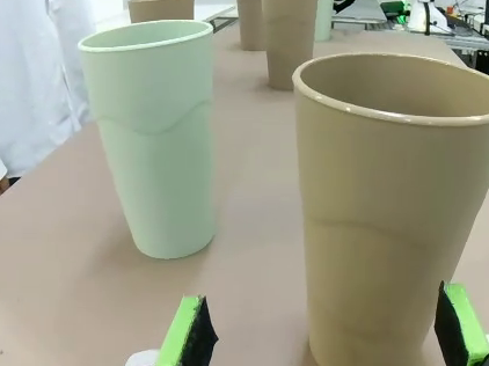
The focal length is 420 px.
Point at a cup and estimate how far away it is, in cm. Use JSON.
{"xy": [400, 133], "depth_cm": 12.4}
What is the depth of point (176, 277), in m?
0.288
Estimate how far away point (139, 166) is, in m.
0.257
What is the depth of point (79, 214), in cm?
35.3
